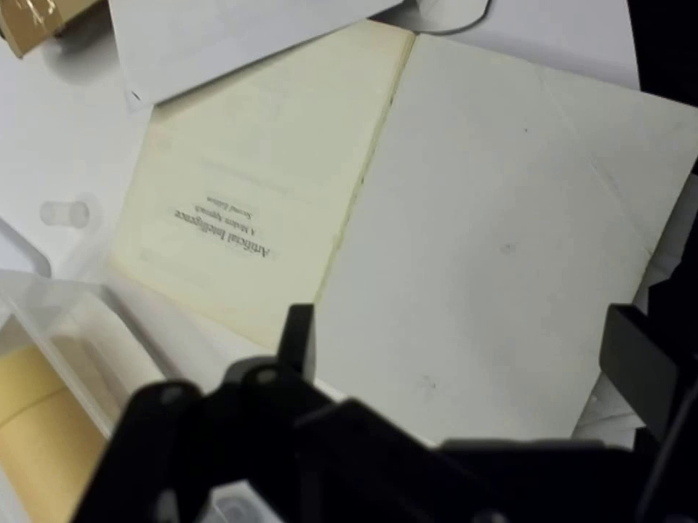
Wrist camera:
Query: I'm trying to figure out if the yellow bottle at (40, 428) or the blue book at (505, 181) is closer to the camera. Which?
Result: blue book
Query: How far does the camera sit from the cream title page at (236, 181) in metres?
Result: 0.394
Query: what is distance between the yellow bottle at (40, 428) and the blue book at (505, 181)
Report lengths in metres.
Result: 0.376
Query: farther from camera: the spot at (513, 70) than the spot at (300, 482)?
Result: Yes.
